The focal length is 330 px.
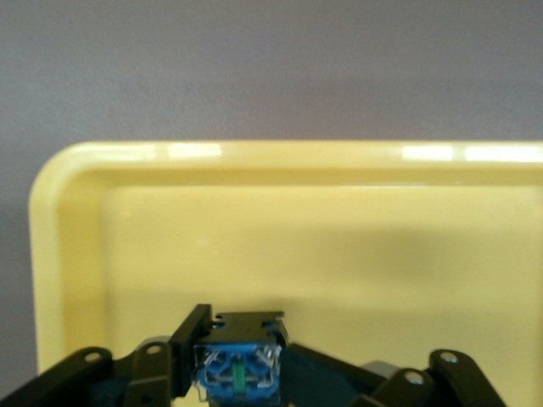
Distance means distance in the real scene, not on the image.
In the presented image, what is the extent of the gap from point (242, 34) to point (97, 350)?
0.178 metres

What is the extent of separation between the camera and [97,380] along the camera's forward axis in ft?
0.331

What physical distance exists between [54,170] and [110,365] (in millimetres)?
111

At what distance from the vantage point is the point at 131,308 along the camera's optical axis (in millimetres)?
204

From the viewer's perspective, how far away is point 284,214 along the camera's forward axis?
0.658ft

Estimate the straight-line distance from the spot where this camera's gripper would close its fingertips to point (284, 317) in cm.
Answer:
4.5

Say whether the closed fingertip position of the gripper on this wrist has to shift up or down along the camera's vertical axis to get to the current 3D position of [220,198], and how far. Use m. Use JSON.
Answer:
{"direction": "up", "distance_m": 0.063}

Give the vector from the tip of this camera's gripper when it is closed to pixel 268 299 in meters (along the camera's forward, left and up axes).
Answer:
(0.041, -0.008, 0.001)

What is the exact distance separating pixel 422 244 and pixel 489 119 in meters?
0.087

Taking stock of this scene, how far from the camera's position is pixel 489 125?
20.0 cm

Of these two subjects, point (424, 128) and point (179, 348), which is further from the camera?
point (424, 128)

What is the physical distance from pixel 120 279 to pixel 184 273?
0.040 m

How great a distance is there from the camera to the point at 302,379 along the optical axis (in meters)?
0.094

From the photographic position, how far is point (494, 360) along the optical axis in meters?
0.210

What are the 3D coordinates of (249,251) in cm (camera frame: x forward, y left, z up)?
(20.2, 1.5, -2.9)

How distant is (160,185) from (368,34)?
154 millimetres

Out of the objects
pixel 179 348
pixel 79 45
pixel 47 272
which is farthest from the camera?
pixel 79 45

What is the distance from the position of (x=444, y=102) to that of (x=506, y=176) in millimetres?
57

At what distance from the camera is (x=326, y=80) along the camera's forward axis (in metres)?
0.197

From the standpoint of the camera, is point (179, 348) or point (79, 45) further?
point (79, 45)

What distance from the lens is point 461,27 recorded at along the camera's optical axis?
0.195m

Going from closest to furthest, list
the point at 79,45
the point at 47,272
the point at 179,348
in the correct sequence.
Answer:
1. the point at 179,348
2. the point at 47,272
3. the point at 79,45

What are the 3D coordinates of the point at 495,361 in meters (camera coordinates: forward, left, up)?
(0.210, -0.143, -0.101)

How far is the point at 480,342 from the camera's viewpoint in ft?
0.684

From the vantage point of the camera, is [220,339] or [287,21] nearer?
[220,339]

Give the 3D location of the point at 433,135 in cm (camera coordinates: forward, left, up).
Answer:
(20.0, -9.8, 4.3)

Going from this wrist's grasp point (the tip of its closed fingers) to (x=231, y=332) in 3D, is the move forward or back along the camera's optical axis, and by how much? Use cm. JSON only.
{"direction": "back", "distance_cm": 2.9}
